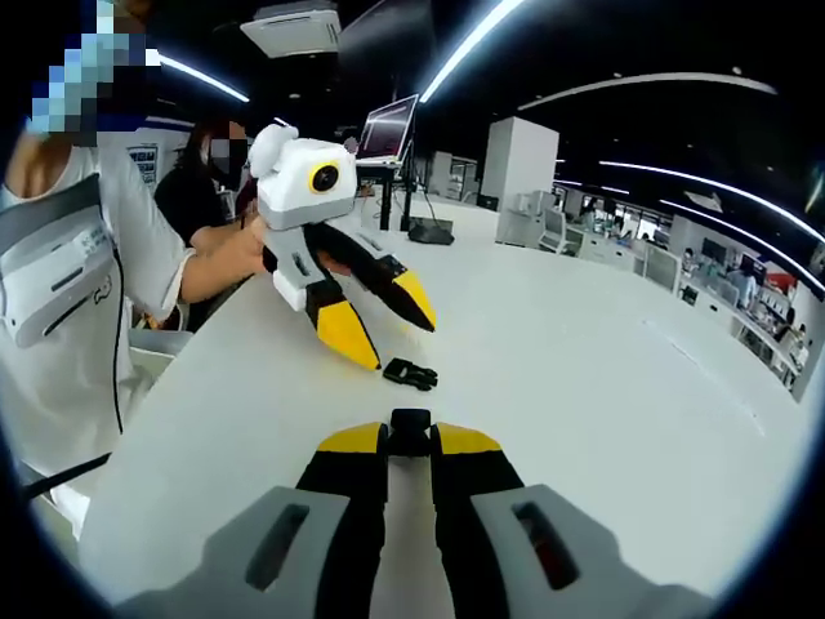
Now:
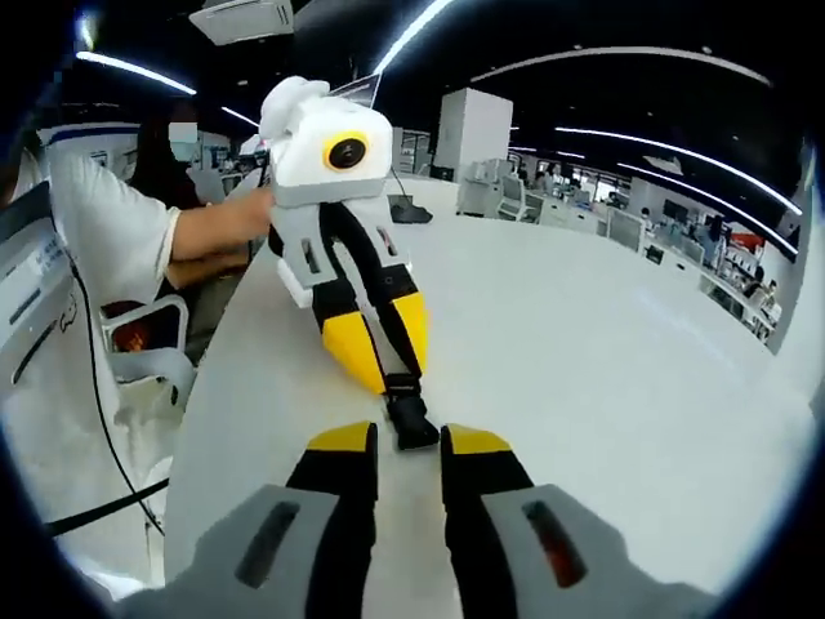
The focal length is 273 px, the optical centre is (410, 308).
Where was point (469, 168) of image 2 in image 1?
[513, 199]
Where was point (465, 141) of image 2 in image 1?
[511, 171]
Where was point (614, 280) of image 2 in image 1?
[634, 314]
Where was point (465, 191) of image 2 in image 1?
[509, 222]
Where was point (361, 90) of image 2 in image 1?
[398, 113]
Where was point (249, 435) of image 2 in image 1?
[208, 393]
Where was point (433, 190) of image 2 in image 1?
[473, 217]
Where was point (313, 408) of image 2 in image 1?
[267, 384]
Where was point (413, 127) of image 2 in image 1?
[461, 154]
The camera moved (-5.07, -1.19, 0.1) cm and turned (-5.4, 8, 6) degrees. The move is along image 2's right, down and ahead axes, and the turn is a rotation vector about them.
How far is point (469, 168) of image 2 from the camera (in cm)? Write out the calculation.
In image 1: (513, 199)
Lens distortion: too large to triangulate
Estimated depth ≈ 436.3 cm
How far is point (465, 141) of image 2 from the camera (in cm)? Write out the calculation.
In image 1: (511, 171)
Lens distortion: too large to triangulate
Estimated depth ≈ 409.9 cm
